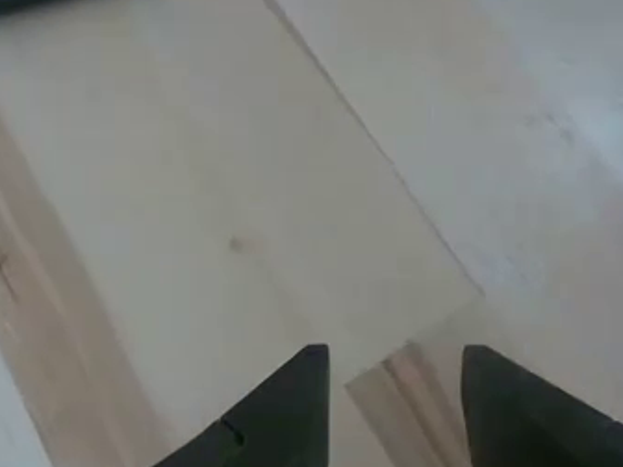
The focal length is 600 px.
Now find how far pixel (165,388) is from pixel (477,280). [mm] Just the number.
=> 93
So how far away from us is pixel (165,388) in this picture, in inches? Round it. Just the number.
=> 7
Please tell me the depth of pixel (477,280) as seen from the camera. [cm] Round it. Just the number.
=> 15
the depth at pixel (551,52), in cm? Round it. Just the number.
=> 16
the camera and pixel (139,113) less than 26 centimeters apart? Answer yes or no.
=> Yes.
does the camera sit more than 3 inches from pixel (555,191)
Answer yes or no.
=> Yes.
